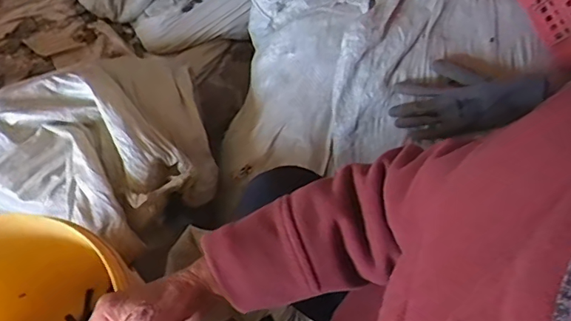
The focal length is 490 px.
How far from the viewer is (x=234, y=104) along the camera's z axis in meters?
1.179

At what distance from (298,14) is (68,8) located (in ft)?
2.303

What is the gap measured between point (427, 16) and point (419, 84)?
0.406 ft

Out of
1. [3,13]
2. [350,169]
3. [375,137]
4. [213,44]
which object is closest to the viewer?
[350,169]

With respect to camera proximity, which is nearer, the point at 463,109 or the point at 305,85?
the point at 463,109

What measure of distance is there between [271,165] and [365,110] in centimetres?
20.7

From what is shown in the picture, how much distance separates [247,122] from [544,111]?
782mm

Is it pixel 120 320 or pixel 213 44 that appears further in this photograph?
pixel 213 44

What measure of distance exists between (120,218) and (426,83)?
553mm

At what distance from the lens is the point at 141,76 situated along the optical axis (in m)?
1.005

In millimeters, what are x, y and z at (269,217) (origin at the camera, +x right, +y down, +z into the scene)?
(-15, 56, 479)

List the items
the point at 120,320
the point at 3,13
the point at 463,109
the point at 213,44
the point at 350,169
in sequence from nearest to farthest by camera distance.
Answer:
1. the point at 120,320
2. the point at 350,169
3. the point at 463,109
4. the point at 213,44
5. the point at 3,13

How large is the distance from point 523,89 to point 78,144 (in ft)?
2.385

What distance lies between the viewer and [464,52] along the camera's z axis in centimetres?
82.5

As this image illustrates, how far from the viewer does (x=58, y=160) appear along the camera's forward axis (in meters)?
0.944

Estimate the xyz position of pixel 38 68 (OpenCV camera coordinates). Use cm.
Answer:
(-61.6, -23.0, 123.1)

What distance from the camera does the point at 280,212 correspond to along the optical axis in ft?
1.574

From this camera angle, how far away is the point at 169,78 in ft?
3.299

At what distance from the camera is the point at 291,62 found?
91.4cm

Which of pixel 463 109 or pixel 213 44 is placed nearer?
pixel 463 109

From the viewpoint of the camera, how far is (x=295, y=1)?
1.001 metres

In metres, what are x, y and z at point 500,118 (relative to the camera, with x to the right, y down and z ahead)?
(0.334, -0.065, 0.767)

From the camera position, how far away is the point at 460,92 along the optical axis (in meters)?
0.764
